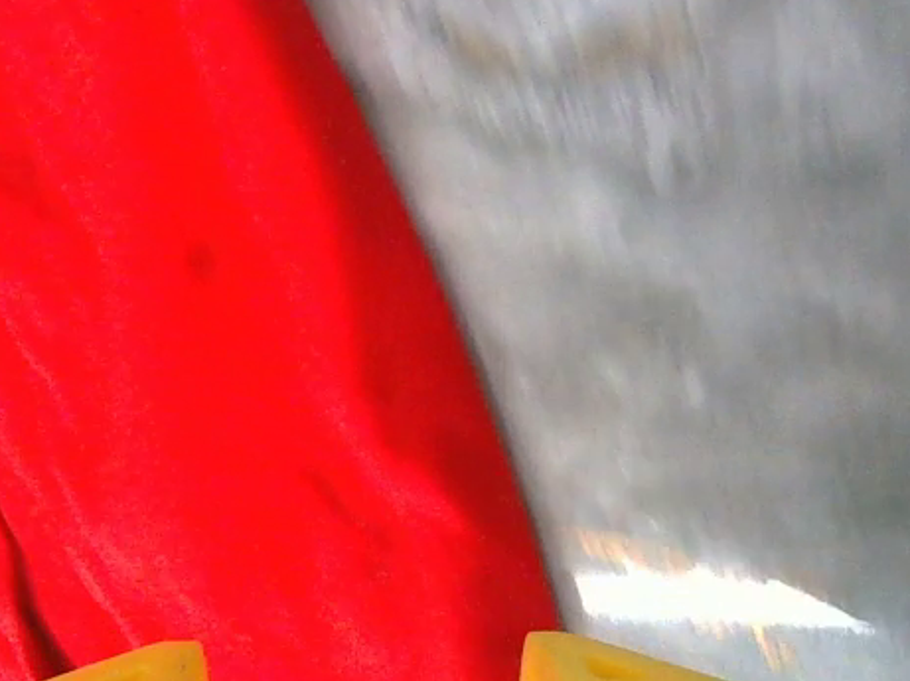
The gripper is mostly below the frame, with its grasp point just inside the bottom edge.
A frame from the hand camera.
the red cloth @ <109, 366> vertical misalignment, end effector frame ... up: 0.005 meters
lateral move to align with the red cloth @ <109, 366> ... left: 0.053 meters
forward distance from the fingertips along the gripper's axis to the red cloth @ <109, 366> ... 0.080 meters
